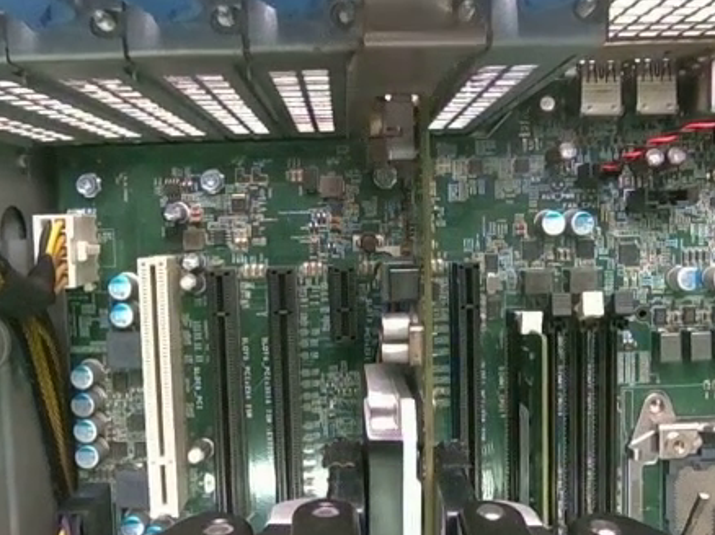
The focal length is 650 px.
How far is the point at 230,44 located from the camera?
0.360ft

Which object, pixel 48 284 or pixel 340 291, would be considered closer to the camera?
pixel 48 284

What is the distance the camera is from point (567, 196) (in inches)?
8.61

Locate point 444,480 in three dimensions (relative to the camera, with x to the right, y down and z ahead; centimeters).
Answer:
(1.7, 4.2, 12.8)

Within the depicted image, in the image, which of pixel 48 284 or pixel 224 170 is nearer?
pixel 48 284

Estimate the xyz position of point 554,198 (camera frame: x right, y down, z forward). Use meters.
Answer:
(0.067, -0.024, 0.219)

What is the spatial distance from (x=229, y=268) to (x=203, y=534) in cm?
13.0

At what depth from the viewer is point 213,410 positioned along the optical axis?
0.723 ft

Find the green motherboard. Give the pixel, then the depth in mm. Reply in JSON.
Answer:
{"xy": [294, 237], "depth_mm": 219}

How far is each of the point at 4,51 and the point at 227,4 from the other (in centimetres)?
3.9

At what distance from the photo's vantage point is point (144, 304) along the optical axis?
0.21 m

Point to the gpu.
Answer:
(390, 424)

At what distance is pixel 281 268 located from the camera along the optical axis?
21.5 cm

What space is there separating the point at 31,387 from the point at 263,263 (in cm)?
8.5

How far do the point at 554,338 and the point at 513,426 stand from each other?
3.4cm

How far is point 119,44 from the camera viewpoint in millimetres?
109

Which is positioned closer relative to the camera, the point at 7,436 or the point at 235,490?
the point at 7,436

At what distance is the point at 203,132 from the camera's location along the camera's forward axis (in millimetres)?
200

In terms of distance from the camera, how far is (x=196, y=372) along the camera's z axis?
22.0 centimetres
